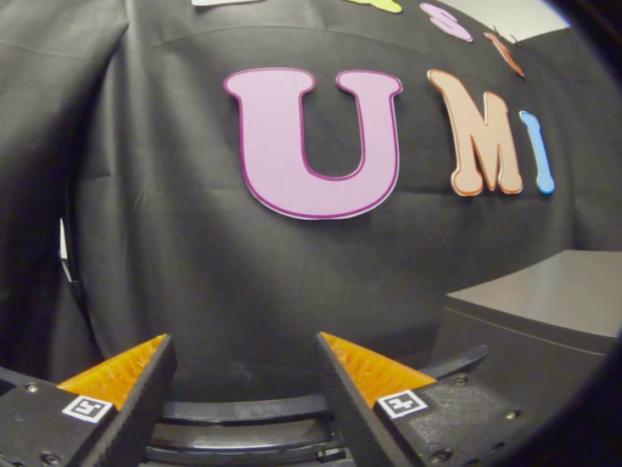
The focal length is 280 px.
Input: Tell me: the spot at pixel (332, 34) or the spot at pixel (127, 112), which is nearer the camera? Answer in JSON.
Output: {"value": "spot at pixel (127, 112)"}
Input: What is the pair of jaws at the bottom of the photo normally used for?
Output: Grasping and holding objects.
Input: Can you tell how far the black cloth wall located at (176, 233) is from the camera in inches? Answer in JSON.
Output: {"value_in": 12.8}
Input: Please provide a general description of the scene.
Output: Large decorative letters, including U, M and I, are displayed on a dark fabric backdrop. Two gripper jaws bearing small printed markers are visible along the bottom, and a flat-topped surface stands at the right. The view is curved, as though taken through a wide-angle lens.
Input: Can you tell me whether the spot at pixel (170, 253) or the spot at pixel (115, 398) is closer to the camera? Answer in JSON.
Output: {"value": "spot at pixel (115, 398)"}
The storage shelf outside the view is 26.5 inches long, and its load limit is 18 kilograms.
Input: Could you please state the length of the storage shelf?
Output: 26.5 inches.
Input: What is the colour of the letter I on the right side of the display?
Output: The letter I is blue.
